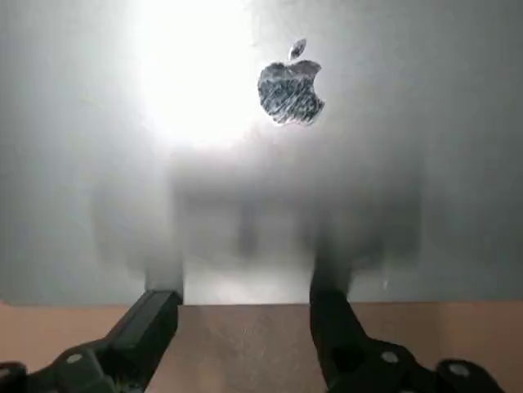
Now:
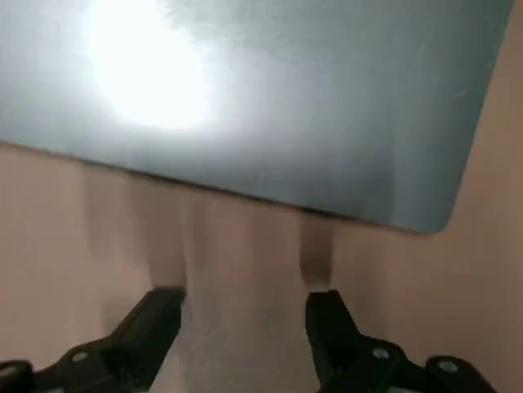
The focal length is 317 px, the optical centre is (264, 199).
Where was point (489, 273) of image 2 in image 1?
out of view
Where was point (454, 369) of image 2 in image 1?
on the gripper
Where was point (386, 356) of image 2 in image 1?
on the gripper
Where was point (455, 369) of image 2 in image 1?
on the gripper
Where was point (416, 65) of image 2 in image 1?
out of view
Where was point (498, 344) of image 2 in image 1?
out of view
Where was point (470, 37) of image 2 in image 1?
out of view
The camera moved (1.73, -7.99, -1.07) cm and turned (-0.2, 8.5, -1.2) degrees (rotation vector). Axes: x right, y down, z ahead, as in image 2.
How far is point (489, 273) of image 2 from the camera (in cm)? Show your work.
Same point in image 1: out of view, so can't triangulate
Depth ~ 18.3 cm
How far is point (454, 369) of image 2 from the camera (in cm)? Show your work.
Same point in image 1: it moves with the camera, so can't triangulate
Depth ~ 8.4 cm
